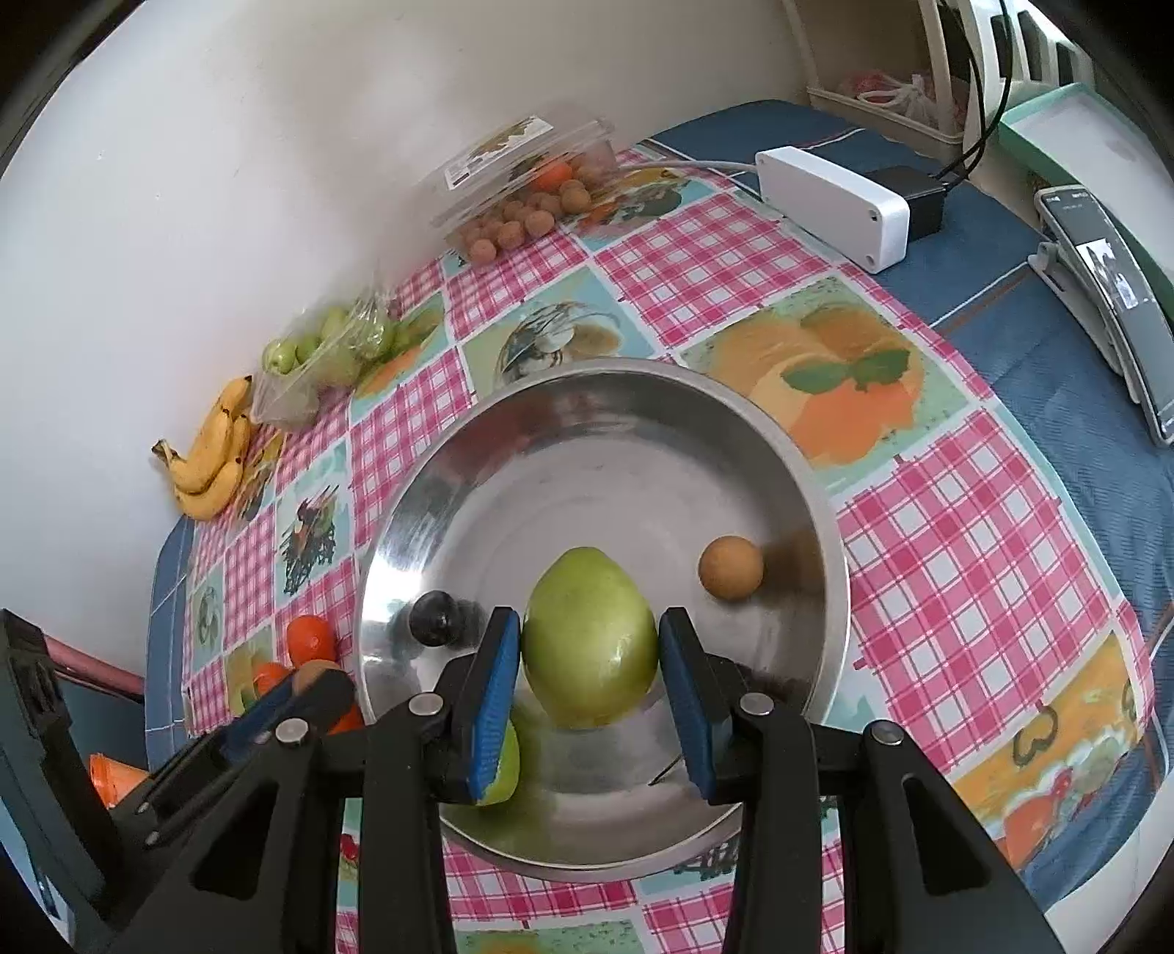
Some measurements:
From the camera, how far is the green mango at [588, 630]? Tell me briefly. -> 11.0 cm.
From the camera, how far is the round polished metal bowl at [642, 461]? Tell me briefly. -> 21.6 cm.
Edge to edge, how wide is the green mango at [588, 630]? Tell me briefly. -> Maybe 3.8 cm.
